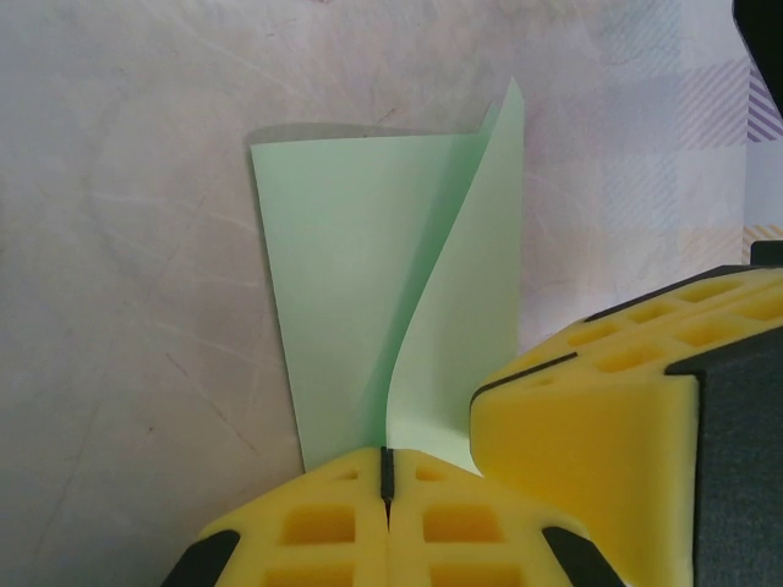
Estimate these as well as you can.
The lateral and vertical move bringing the gripper in line with the green paper seen at (393, 232) is 0 cm to the right and 4 cm up.
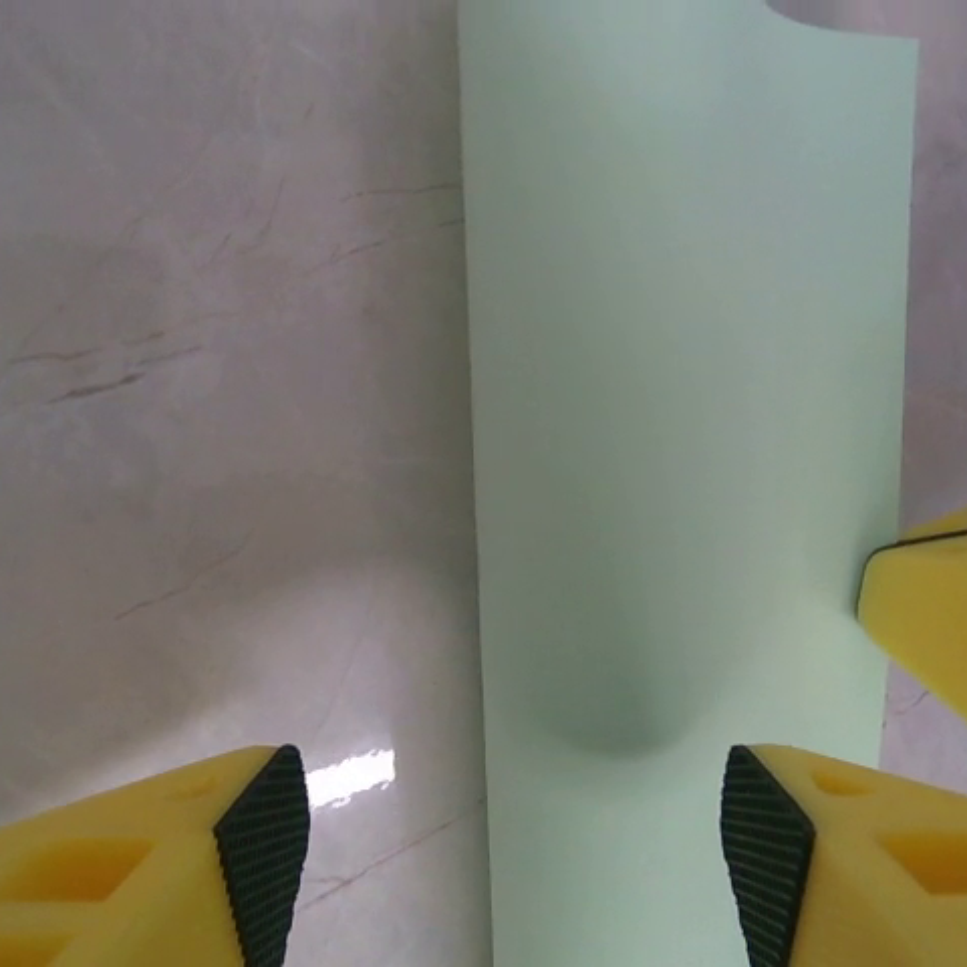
The lateral and vertical move bringing the gripper in line with the paper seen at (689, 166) is 3 cm to the right and 6 cm up.
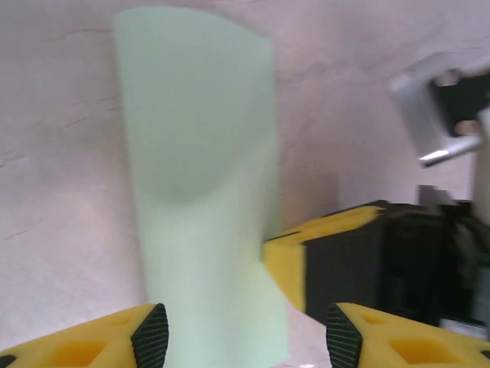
The lateral and vertical move bringing the gripper in line with the green paper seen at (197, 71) is 2 cm to the left and 6 cm up.
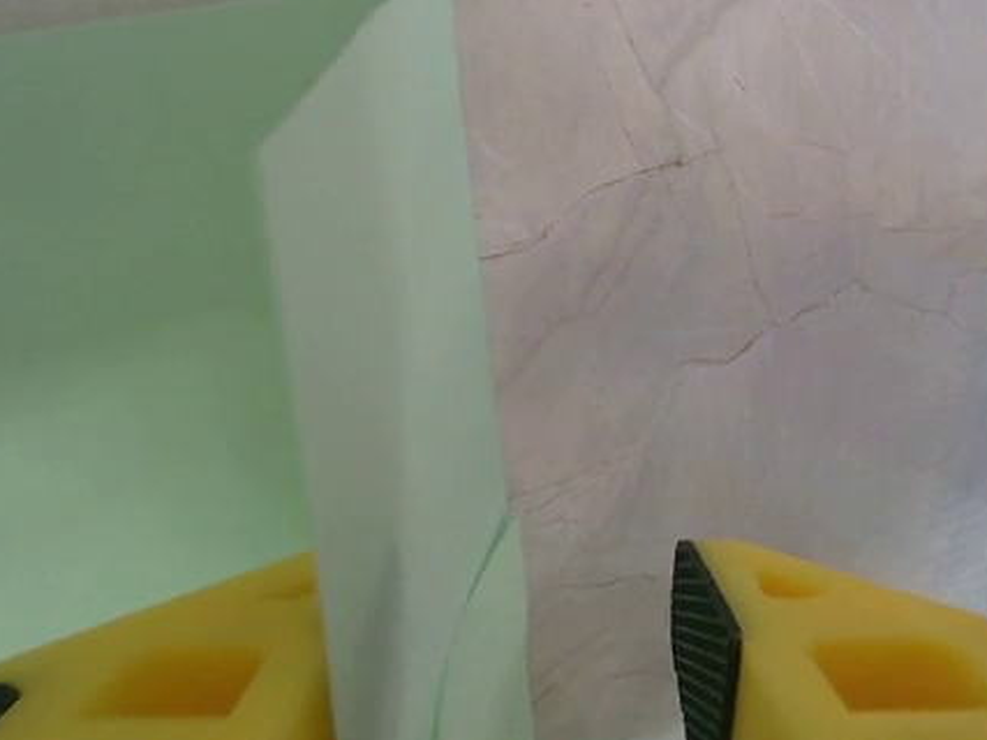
The lateral and vertical move bringing the gripper in line with the green paper seen at (65, 428) is 6 cm to the left and 0 cm up.
